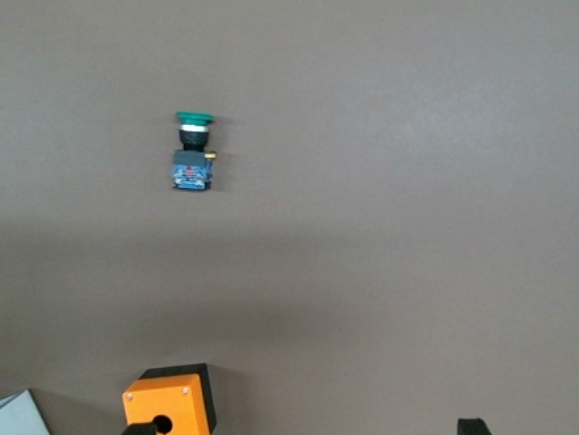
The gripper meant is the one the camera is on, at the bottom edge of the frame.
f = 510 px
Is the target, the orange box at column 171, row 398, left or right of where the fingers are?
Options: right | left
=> left
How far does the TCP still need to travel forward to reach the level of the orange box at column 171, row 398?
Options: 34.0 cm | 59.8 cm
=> 34.0 cm
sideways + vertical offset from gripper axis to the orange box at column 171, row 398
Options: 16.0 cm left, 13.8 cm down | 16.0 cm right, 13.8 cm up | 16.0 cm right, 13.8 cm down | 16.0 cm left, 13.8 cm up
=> 16.0 cm left, 13.8 cm down
